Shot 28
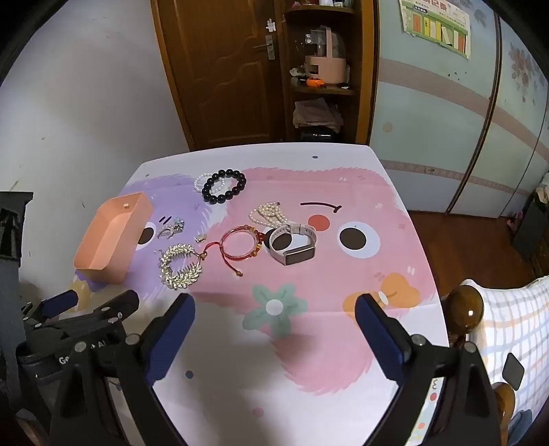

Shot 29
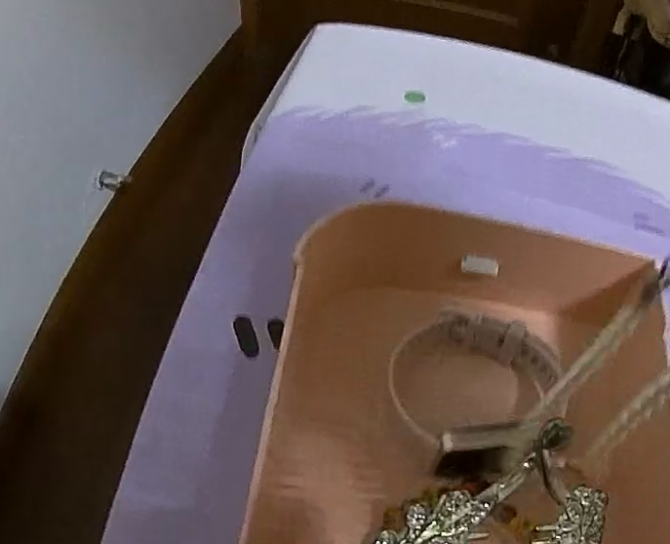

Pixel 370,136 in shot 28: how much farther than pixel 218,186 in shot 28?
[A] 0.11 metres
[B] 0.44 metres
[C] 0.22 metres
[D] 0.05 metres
B
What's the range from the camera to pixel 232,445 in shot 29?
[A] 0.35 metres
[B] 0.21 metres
B
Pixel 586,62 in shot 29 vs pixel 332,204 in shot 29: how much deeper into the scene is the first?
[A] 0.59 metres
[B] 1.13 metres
B
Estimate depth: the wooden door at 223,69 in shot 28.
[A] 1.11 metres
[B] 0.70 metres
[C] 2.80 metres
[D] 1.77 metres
A
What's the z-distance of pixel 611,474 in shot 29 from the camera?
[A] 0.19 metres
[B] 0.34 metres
A
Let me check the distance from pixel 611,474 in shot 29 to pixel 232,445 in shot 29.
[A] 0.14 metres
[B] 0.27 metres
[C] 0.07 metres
A
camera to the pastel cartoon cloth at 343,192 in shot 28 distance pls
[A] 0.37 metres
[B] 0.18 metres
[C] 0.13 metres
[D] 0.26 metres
A
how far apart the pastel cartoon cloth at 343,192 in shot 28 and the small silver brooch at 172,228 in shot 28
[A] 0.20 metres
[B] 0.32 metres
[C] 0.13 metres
B
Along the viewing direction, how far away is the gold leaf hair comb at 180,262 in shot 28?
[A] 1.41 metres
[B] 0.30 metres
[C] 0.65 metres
B
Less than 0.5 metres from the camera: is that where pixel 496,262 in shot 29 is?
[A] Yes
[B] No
A
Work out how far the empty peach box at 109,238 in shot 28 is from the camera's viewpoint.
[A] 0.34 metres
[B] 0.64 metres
A
